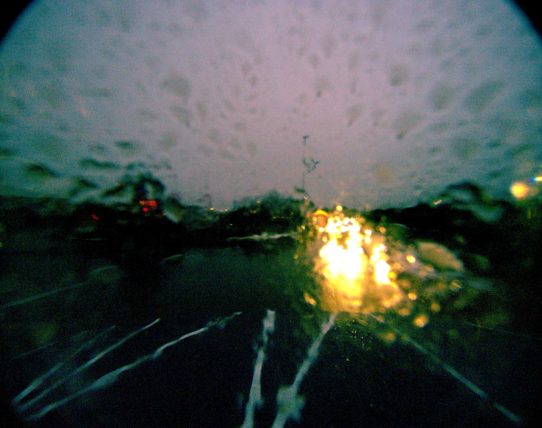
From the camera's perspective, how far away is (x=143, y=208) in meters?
13.7

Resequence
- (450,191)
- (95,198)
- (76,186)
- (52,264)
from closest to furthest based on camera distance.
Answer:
(52,264) < (76,186) < (95,198) < (450,191)

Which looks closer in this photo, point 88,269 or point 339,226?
point 88,269

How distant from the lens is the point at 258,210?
3068cm

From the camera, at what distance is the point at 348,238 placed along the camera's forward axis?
14.6 m

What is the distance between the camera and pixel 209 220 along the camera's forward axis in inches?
2940

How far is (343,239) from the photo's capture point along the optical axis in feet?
47.9

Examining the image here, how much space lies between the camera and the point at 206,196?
127 feet

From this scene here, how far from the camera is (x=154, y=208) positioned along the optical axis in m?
15.4

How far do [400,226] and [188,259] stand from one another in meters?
30.9

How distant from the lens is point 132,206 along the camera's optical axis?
15.1 meters

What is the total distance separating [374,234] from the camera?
17173 millimetres

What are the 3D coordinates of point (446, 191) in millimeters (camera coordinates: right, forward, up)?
(59666, 64972, 8392)

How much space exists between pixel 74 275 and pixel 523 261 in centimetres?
996

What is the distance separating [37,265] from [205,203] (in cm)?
3156

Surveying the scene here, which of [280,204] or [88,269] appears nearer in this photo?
[88,269]

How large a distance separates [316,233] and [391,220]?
23.5 meters

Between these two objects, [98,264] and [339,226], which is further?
[339,226]

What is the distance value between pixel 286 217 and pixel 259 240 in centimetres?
1782

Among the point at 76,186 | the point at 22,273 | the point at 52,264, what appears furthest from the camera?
the point at 76,186

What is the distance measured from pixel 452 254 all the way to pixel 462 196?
79.2 m

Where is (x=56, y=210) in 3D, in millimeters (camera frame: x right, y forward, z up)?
(-74003, 65385, 1819)

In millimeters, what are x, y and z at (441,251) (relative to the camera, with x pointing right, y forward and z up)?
(5709, 6421, -1188)
